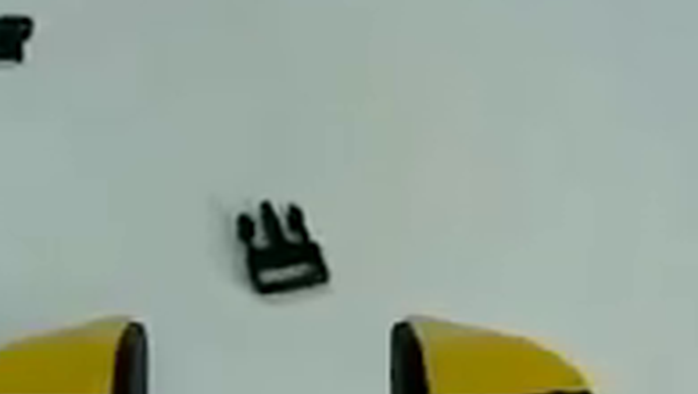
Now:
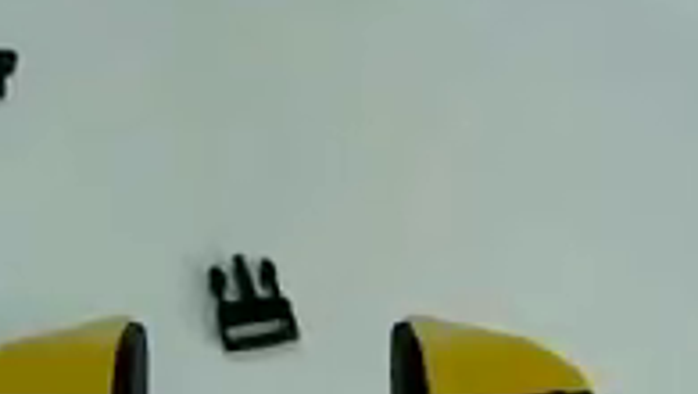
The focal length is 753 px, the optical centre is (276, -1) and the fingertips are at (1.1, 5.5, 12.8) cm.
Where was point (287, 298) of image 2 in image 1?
[316, 243]
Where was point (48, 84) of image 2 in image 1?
[53, 58]
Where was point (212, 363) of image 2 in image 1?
[243, 307]
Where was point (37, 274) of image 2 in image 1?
[45, 249]
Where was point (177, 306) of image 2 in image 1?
[206, 249]
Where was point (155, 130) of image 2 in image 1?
[168, 94]
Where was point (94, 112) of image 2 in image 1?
[98, 86]
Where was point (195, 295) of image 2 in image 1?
[224, 240]
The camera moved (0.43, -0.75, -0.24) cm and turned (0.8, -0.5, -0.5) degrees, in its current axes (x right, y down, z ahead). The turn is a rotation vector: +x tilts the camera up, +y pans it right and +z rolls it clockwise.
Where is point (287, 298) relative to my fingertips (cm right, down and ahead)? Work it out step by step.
In image 1: (316, 243)
Lens distortion: too large to triangulate
Depth ~ 19.5 cm
Right of the camera ~ 0.3 cm
Down from the camera ~ 8.2 cm
Offset = (right, down, depth) - fingertips = (0.3, 8.2, 19.5) - (1.1, 5.5, 12.8) = (-0.8, 2.7, 6.7) cm
Between the fingers? no
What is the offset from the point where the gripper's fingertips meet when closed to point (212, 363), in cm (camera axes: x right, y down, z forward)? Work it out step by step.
In image 1: (243, 307)
Lens distortion: too large to triangulate
Depth ~ 17.4 cm
Right of the camera ~ -1.6 cm
Down from the camera ~ 9.2 cm
Offset = (right, down, depth) - fingertips = (-1.6, 9.2, 17.4) - (1.1, 5.5, 12.8) = (-2.7, 3.7, 4.6) cm
Between the fingers? no
